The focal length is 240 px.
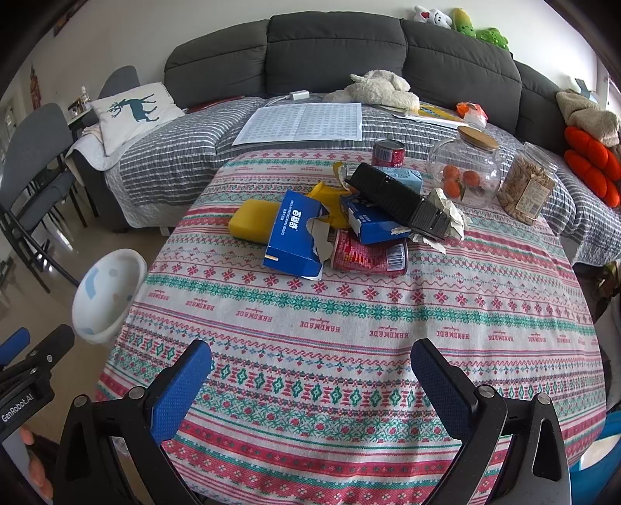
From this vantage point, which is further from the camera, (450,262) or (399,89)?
(399,89)

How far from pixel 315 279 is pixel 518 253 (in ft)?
1.094

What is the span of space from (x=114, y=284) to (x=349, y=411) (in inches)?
19.43

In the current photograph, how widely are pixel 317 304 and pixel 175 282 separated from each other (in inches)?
7.43

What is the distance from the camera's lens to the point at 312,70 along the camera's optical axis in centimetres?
67.5

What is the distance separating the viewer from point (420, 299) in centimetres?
24.9

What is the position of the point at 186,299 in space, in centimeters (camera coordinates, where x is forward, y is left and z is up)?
(26.4, 15.4, -3.2)

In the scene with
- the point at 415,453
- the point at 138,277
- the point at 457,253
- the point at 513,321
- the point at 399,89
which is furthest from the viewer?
the point at 399,89

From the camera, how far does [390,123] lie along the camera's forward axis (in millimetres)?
455

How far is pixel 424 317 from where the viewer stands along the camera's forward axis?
0.761 feet

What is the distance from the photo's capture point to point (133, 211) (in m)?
0.699

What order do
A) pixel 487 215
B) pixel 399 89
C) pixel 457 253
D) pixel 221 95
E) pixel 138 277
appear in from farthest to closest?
pixel 221 95, pixel 399 89, pixel 487 215, pixel 138 277, pixel 457 253

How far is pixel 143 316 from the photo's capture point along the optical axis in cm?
24.8

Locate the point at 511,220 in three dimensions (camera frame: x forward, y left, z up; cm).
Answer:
(33.6, -38.5, 10.3)

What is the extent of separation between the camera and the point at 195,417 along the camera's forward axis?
0.178m

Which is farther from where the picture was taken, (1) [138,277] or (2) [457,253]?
(1) [138,277]

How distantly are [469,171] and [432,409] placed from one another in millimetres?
369

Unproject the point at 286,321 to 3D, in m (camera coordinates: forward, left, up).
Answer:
(0.244, 0.027, -0.050)

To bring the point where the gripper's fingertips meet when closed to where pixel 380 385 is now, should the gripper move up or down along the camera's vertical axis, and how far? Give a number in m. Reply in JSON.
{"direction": "down", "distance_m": 0.065}

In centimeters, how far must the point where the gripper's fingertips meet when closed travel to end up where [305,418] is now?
10.3

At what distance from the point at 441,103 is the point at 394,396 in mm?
1011

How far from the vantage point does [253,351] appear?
223mm

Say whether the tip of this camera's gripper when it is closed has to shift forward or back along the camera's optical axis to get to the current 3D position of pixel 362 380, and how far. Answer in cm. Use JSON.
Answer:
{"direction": "forward", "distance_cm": 7.2}

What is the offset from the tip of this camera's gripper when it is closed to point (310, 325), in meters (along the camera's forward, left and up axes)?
(0.111, 0.003, -0.017)

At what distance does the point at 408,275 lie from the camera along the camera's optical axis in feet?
0.891

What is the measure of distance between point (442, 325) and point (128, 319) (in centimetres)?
38.5

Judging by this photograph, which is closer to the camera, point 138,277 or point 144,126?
point 138,277
